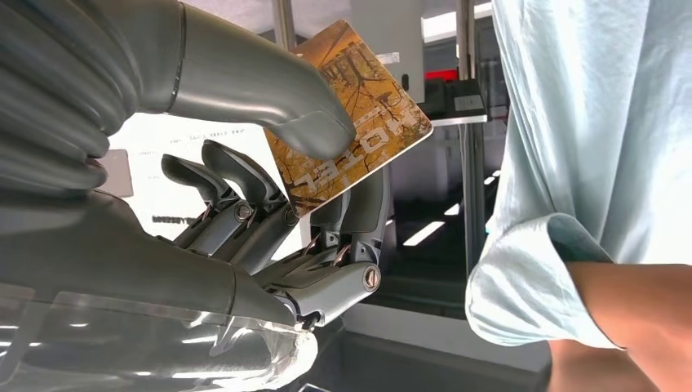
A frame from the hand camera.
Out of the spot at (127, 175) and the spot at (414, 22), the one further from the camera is the spot at (127, 175).
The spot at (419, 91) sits 951 mm from the camera.
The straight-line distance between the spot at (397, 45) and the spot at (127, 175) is 1002 mm.
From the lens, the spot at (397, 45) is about 966 mm away.
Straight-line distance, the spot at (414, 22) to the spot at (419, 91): 193 mm.
